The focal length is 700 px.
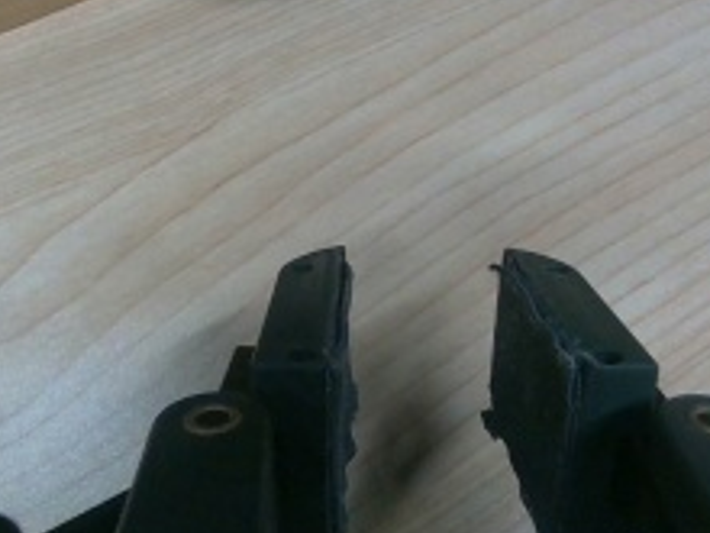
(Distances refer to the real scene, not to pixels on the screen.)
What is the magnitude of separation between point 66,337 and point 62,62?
0.217 ft

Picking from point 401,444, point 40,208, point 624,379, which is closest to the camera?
point 624,379

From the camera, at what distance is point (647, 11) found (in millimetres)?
165

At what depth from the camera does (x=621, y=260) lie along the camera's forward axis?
0.135m

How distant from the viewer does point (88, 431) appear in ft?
0.393

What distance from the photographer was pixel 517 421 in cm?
8.9

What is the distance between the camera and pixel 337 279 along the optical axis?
0.294ft

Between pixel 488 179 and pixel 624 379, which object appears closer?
pixel 624 379

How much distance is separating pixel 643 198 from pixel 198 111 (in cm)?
9.5

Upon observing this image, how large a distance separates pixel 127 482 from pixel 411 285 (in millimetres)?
61

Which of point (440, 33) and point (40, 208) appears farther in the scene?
point (440, 33)

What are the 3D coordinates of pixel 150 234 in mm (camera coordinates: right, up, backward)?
(-40, 6, -137)

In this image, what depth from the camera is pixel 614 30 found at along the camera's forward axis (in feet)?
0.532

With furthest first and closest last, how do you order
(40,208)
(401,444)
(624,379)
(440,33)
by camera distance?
(440,33)
(40,208)
(401,444)
(624,379)

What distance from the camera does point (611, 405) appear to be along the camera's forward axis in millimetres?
74

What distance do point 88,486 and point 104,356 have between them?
2.3 centimetres

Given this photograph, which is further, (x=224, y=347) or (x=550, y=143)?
(x=550, y=143)

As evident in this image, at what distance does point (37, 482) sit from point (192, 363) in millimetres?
32

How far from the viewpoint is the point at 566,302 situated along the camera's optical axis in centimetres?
8.5

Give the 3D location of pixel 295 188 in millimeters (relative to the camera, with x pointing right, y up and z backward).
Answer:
(-12, 16, -142)

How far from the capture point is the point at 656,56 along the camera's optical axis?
0.521ft

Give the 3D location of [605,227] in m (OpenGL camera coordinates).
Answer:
(0.050, 0.008, -0.139)

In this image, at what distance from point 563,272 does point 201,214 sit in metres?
0.076
